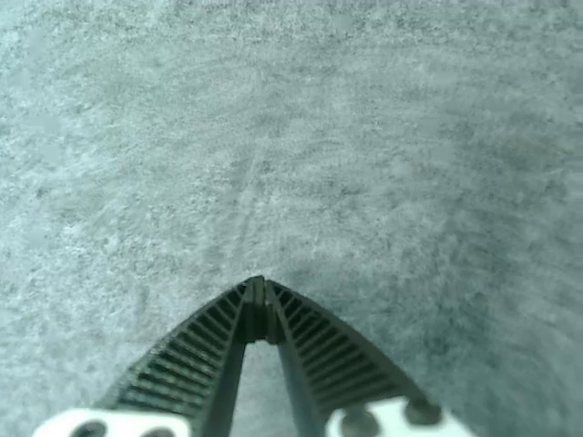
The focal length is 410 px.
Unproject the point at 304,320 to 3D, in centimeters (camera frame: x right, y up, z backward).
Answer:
(0.4, -2.6, -10.4)

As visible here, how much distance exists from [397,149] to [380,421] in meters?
0.115

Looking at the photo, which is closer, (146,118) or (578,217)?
(578,217)

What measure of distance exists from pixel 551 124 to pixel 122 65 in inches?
7.08

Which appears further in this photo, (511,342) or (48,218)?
(48,218)

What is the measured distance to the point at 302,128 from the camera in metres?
0.168

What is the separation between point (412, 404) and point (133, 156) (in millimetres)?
143

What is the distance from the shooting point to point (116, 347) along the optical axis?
15.2 cm

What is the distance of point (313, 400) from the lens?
0.078m

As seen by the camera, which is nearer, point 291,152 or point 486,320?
point 486,320

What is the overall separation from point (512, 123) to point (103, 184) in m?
0.165

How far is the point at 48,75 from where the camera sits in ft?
0.603

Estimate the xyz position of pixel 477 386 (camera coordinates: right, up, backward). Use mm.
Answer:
(64, -57, -140)

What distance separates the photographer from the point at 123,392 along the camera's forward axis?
3.08 inches

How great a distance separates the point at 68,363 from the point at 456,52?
0.195 meters

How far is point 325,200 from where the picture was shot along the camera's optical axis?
0.525ft

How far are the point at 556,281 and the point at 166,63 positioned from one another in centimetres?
17.7

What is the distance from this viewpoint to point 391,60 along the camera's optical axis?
0.173m

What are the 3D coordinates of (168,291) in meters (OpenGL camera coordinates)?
(-0.046, -0.028, -0.155)

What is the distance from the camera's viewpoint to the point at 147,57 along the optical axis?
18.2 cm

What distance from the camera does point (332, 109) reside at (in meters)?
0.169
